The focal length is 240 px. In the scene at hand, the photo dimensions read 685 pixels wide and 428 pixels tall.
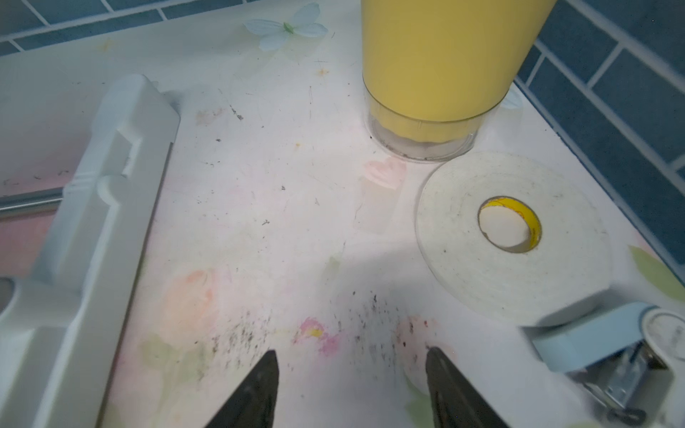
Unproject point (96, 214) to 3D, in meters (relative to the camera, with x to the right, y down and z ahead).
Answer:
(-0.167, -0.004, 0.160)

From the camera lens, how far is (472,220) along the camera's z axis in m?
0.176

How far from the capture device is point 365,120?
0.716 feet

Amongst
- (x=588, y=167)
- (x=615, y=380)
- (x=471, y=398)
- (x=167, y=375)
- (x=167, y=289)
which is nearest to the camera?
(x=471, y=398)

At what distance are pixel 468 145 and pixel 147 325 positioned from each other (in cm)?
26.6

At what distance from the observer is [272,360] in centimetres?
8.9

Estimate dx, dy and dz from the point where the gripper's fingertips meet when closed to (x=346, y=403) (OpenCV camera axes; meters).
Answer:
(0.000, 0.046, 0.041)

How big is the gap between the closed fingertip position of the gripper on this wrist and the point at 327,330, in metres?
0.062

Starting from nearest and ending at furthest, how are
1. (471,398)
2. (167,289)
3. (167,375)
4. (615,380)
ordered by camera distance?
1. (471,398)
2. (615,380)
3. (167,375)
4. (167,289)

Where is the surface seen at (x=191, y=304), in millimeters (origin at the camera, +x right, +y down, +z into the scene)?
(-108, 54, 167)

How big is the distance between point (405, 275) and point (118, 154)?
0.231m

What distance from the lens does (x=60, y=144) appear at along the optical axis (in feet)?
0.828

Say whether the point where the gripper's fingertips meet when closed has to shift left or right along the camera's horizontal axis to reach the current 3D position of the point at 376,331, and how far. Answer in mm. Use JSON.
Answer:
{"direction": "right", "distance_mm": 19}

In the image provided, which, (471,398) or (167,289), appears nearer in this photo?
(471,398)

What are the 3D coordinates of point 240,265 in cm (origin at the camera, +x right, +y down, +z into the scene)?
(-7.8, 3.1, 17.7)

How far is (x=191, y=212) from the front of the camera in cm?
20.1

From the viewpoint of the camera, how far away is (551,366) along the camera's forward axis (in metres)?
0.131

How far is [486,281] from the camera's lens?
15.7 cm

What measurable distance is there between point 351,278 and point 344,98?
17.5 cm

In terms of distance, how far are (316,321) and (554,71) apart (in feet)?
1.088

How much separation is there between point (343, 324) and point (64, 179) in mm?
293

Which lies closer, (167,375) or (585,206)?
(167,375)

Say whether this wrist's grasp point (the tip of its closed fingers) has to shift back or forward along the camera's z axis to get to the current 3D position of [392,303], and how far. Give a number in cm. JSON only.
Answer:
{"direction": "forward", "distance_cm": 6.3}

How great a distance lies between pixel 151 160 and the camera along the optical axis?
205mm

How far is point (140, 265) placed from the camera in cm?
18.3

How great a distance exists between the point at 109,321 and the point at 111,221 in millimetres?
62

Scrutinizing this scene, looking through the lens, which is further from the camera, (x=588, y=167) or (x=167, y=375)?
(x=588, y=167)
